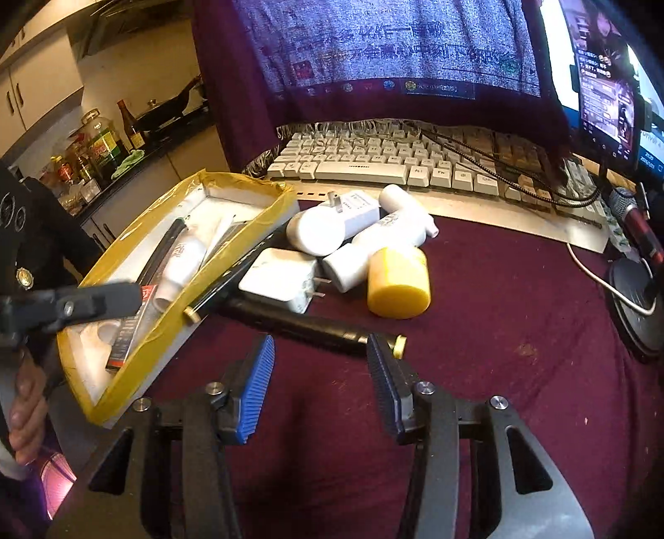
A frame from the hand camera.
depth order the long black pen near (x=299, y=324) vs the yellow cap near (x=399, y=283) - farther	The long black pen
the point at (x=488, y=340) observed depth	5.5 inches
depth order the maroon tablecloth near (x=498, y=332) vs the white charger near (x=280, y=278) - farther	The white charger
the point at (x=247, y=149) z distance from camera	12.9 inches
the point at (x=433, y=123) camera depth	10.6 inches
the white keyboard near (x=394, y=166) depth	10.0 inches
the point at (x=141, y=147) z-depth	28.6 inches
